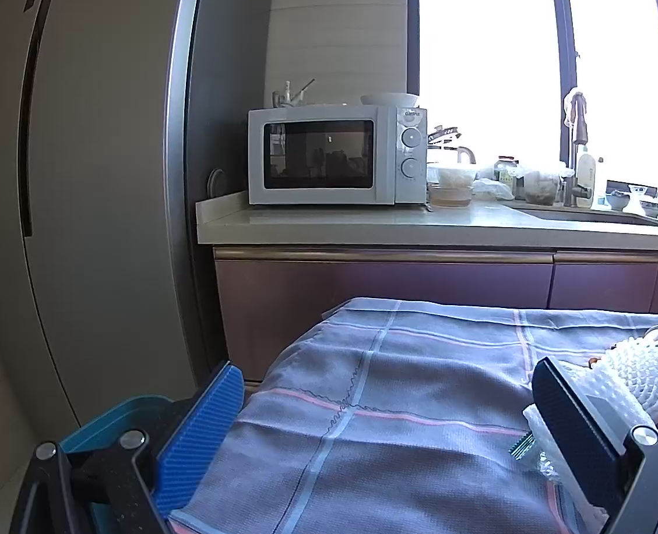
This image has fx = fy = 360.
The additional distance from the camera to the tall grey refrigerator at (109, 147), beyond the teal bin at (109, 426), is 27.3 centimetres.
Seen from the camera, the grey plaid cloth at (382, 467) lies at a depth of 21.6 centimetres.
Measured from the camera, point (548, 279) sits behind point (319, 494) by 46.9 centimetres.
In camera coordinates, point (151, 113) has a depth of 57.8 centimetres.
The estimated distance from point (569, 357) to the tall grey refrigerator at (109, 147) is 84.1 centimetres.
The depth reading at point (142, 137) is 59.2 centimetres.
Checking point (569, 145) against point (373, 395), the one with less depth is point (373, 395).
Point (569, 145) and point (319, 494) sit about 140.7 centimetres from each other.
